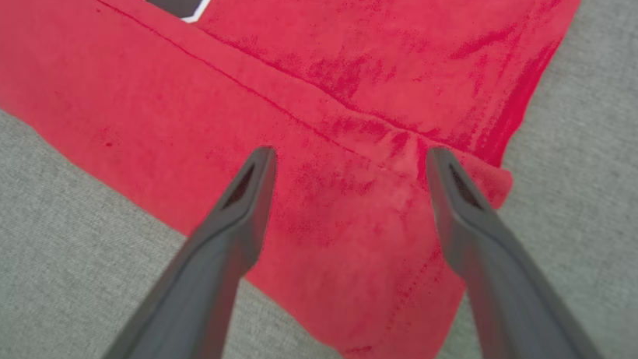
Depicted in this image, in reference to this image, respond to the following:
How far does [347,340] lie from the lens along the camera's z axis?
0.14m

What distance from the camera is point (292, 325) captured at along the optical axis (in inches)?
5.77

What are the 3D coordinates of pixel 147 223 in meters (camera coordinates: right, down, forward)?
(-0.068, 0.017, 0.158)

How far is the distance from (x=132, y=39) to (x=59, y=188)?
0.230 ft

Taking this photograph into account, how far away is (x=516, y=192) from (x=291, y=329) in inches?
3.81

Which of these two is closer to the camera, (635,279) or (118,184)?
(635,279)

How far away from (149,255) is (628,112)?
0.20 m

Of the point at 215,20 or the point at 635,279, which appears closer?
the point at 635,279

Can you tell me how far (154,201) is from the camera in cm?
15.7

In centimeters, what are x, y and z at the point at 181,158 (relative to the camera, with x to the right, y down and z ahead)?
(-5.4, -0.9, 15.5)

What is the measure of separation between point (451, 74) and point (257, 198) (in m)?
0.10

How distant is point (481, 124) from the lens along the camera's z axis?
13.9 centimetres

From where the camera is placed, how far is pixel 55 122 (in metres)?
0.17

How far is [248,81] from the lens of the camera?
0.15m

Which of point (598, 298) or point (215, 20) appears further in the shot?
point (215, 20)

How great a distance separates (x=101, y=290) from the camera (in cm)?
16.0

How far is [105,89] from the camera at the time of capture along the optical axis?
0.16 metres

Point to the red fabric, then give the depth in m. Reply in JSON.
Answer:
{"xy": [347, 16], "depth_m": 0.152}
